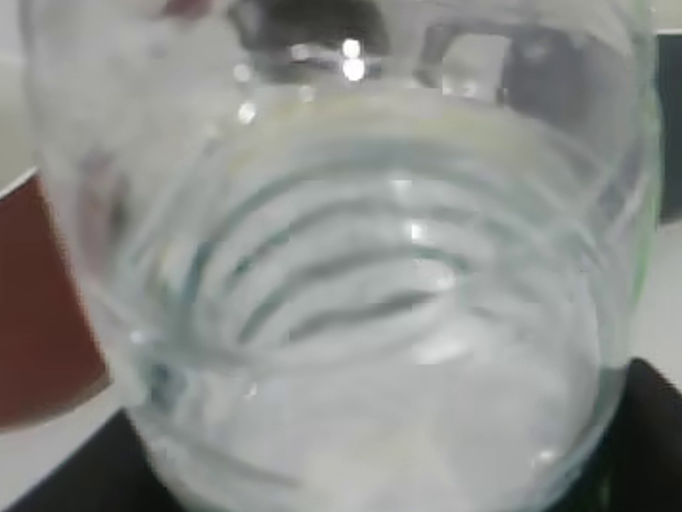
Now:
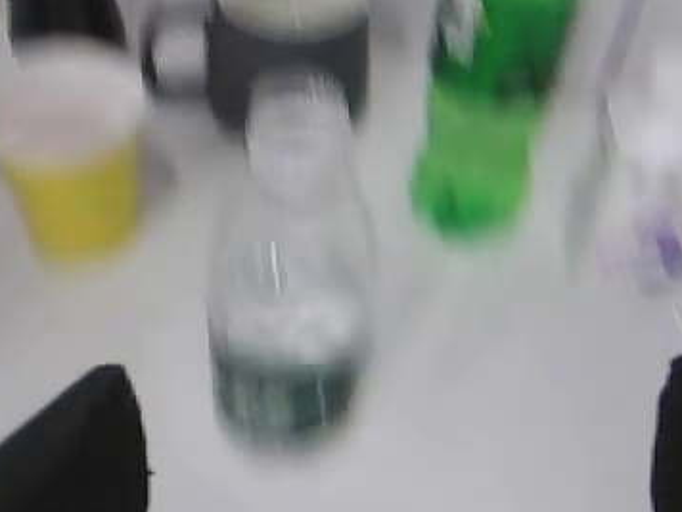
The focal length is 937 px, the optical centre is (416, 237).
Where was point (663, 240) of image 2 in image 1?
out of view
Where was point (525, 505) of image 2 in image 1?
out of view
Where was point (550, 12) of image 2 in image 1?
out of view
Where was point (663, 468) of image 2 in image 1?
on the gripper
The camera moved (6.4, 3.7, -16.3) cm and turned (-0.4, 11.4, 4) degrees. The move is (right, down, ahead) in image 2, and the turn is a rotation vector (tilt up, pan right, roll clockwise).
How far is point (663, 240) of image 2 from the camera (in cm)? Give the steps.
In image 1: out of view, so can't triangulate
Estimated depth ≈ 41.0 cm
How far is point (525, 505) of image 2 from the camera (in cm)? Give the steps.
In image 1: out of view, so can't triangulate
Estimated depth ≈ 34.0 cm
